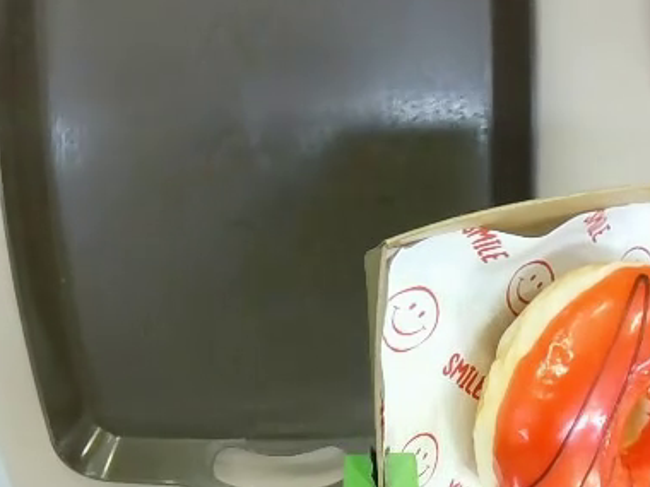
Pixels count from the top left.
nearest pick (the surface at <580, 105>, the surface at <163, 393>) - The surface at <580, 105>
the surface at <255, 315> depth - 34.9 cm
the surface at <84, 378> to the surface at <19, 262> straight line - 8.6 cm
